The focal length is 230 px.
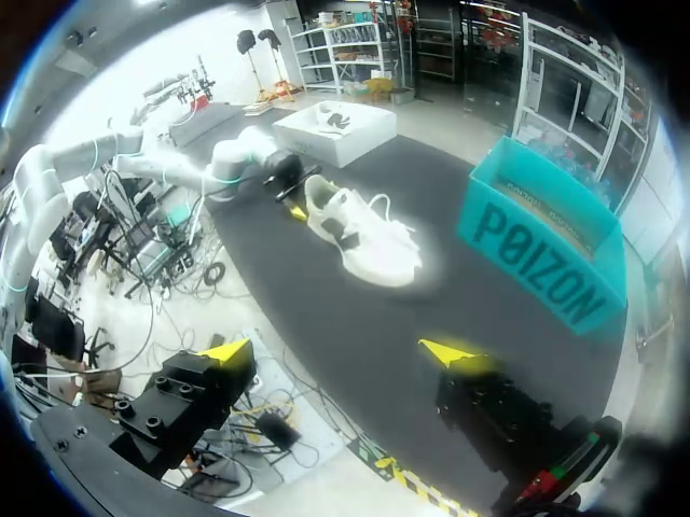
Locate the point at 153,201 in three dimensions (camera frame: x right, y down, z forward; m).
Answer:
(-1.963, -0.631, 1.781)

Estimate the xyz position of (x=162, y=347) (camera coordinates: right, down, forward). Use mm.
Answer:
(-1297, 638, 1223)

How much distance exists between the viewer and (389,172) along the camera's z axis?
0.599 metres

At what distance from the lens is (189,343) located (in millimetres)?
1224

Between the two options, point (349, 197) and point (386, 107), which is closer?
point (349, 197)

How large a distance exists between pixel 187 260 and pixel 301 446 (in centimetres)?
161.4

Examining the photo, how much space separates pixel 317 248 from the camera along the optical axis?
0.491 metres

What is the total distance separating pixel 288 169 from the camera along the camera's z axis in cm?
51.2

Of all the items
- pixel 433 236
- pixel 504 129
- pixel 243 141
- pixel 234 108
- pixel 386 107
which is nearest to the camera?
pixel 433 236

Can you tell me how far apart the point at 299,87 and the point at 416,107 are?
3023 mm

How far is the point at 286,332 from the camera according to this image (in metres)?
0.397

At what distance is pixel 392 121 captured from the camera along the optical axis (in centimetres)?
66.9

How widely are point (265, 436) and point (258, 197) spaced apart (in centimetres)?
101.0

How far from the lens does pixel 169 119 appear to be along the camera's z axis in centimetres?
266.7

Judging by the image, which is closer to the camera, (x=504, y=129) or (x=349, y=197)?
(x=349, y=197)

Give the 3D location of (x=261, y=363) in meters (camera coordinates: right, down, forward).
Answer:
(-0.381, 0.511, 1.010)

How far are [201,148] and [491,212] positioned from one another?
1513mm

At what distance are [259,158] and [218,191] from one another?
152 mm

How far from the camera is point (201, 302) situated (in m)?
1.393

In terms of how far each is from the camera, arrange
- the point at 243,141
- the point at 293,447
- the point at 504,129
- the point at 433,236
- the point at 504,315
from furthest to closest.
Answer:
1. the point at 504,129
2. the point at 293,447
3. the point at 243,141
4. the point at 433,236
5. the point at 504,315

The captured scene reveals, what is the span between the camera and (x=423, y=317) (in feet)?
1.208

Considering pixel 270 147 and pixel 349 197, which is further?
pixel 270 147

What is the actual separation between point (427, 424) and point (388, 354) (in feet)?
0.459
